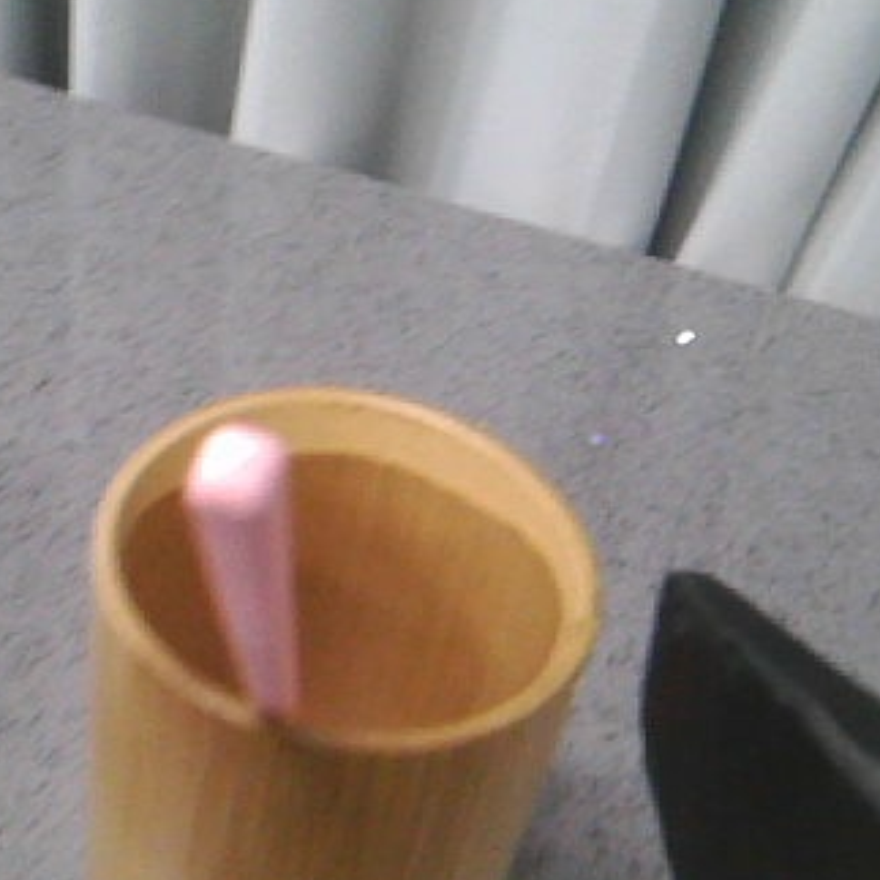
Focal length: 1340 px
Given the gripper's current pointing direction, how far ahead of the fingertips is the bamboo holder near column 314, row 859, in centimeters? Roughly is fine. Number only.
6

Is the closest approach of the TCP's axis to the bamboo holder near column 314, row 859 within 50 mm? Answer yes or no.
no

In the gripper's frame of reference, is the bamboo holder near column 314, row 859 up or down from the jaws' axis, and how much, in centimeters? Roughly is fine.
down 8

